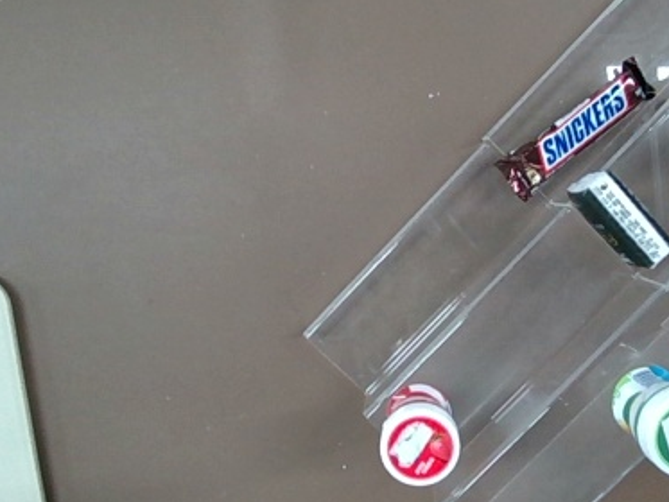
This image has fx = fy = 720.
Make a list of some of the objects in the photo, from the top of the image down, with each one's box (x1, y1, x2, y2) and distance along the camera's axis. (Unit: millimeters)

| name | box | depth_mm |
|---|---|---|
| chocolate bar | [497, 57, 655, 201] | 524 |
| white red bottle | [380, 384, 461, 486] | 427 |

